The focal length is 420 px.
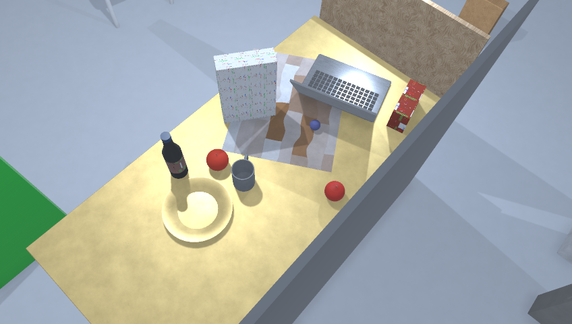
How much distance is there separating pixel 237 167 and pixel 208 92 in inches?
45.44

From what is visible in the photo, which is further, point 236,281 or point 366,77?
point 366,77

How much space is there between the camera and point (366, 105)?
5.275 feet

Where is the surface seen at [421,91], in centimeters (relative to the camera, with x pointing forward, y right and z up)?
(154.6, 49.5, 25.7)

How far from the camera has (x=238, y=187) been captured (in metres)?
1.42

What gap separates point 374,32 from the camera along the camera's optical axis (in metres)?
1.74

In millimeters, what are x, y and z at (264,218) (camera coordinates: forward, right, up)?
(1393, -72, -185)

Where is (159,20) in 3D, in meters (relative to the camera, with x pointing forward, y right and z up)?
(2.700, -0.804, 0.898)

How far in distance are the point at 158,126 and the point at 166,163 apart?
1.04 meters

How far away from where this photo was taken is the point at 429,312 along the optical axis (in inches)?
76.05

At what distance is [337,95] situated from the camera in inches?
63.94

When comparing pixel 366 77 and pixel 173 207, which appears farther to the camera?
pixel 366 77

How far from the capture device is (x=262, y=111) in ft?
5.06

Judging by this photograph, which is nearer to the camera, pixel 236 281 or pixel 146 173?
pixel 236 281

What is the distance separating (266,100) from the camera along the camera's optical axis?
1.49 metres

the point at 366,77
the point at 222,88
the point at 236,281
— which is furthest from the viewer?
the point at 366,77

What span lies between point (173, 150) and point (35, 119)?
1450 millimetres

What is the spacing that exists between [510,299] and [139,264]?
1668 millimetres

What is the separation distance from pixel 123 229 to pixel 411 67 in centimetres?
125.0

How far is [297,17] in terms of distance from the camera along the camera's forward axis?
2.77m

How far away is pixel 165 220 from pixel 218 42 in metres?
1.58

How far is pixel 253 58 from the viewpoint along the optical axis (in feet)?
4.35

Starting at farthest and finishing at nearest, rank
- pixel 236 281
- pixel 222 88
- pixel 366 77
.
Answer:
pixel 366 77 > pixel 222 88 > pixel 236 281
